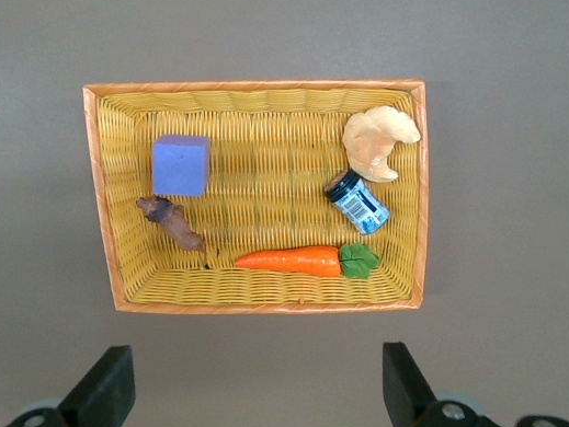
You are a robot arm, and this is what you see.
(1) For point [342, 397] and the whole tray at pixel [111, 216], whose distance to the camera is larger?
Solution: Point [342, 397]
